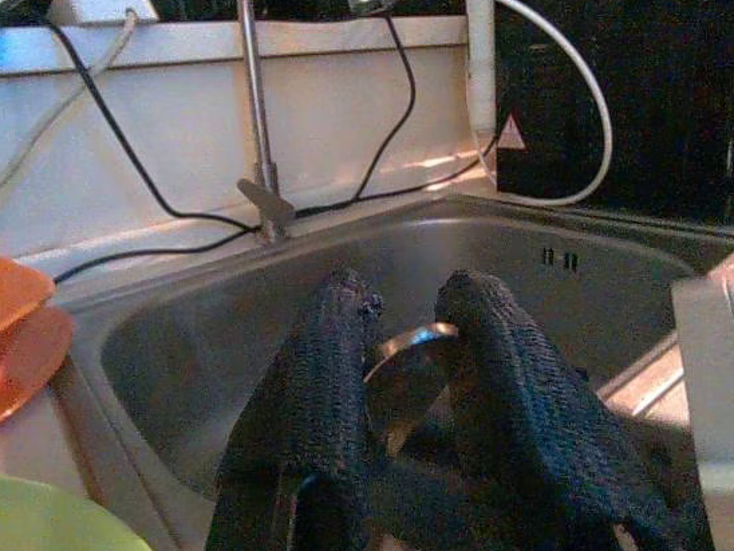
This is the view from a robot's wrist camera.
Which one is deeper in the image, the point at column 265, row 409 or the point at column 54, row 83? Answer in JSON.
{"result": "point at column 54, row 83"}
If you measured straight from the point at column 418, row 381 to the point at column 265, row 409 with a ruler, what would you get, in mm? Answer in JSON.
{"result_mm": 38}
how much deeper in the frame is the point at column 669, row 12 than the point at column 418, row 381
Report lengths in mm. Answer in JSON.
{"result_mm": 414}
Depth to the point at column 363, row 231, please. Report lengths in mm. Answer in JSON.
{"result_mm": 648}
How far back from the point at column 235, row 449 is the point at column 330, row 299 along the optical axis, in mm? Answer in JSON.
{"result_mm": 22}
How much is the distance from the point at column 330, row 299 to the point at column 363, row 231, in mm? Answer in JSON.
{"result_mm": 562}
